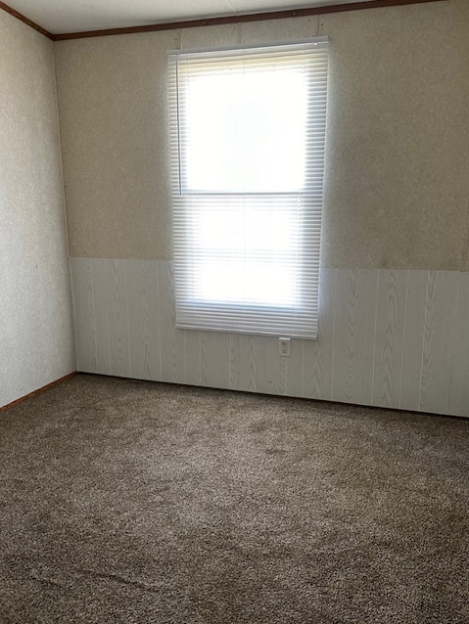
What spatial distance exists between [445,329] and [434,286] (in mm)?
274

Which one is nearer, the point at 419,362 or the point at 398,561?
the point at 398,561

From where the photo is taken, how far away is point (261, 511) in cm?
222

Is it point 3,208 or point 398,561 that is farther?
point 3,208

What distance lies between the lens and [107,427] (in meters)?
3.09

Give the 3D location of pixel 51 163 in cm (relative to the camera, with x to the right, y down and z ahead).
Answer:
(-130, -105, 372)

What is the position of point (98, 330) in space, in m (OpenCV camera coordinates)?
(-1.05, 0.14, 3.98)

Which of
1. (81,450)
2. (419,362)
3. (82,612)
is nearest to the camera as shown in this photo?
(82,612)

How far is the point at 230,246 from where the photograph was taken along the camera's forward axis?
11.6 ft

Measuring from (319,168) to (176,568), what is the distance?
2.43 metres

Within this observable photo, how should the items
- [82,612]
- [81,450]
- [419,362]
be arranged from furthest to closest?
1. [419,362]
2. [81,450]
3. [82,612]

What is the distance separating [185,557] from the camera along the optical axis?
6.24ft

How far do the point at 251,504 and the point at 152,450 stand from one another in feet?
2.45

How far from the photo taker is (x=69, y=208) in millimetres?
3882

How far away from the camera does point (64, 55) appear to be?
3690mm

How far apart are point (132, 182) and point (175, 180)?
0.33m

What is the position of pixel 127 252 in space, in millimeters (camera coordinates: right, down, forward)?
(-775, -425, 3783)

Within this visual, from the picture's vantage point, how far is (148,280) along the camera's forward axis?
3.77 metres

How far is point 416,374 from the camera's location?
3323 mm

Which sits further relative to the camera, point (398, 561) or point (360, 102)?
point (360, 102)

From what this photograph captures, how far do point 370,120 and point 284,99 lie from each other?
539 millimetres

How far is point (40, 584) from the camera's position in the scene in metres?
1.74

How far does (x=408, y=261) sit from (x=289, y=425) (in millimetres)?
1242
